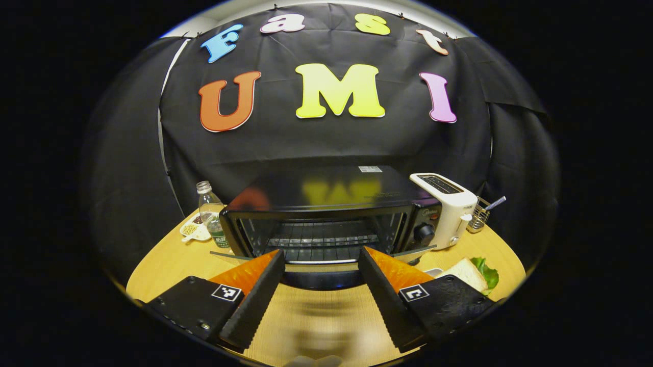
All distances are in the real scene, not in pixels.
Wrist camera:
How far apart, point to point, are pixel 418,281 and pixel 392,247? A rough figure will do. Roughly 7 in in a straight line.
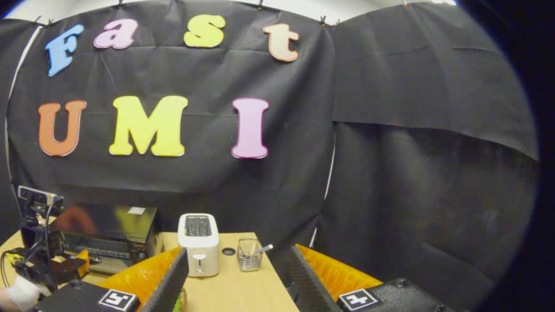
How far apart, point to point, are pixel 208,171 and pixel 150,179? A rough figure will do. Roughly 11 in in a straight line.
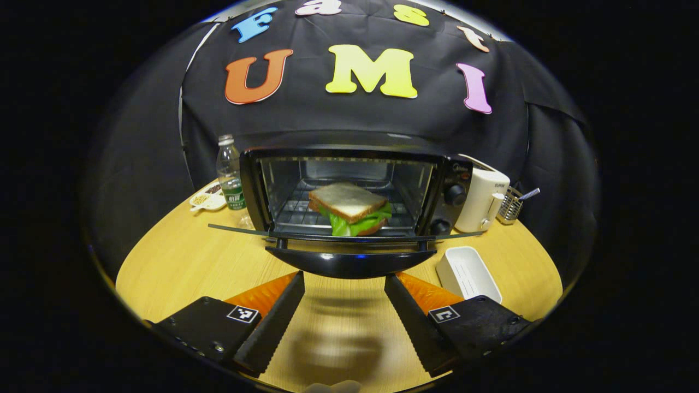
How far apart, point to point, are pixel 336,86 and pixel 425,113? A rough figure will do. Roughly 14 in in a straight line.
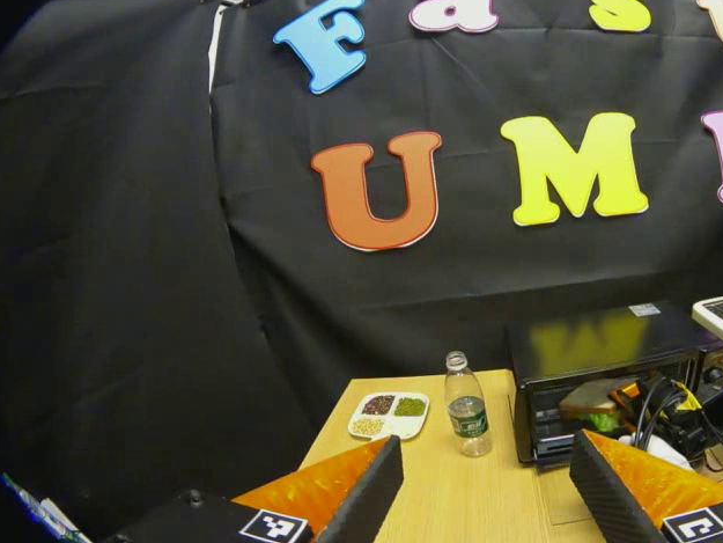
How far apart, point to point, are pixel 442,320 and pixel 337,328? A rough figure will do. Roughly 11 in in a straight line.
